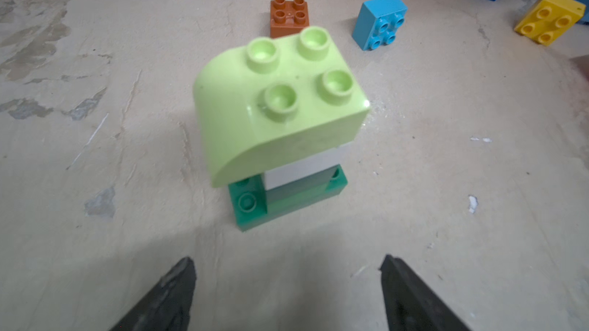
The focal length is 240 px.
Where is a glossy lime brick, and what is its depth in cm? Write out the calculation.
Position in the image: (281, 100)
Edges: (199, 126), (352, 73)
Apparent size = √((352 − 199)² + (126 − 73)²) = 162 px
Real size ≈ 4.7 cm
Distance = focal length × real size ÷ apparent size = 240 × 4.7 ÷ 162 = 7.0 cm
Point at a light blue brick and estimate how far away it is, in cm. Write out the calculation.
Position in the image: (381, 14)
Edges: (358, 15), (398, 28)
Apparent size = √((398 − 358)² + (28 − 15)²) = 42 px
Real size ≈ 3.3 cm
Distance = focal length × real size ÷ apparent size = 240 × 3.3 ÷ 42 = 18.9 cm
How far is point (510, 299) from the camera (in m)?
0.124
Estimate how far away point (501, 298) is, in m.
0.124
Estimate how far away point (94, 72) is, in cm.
17.3
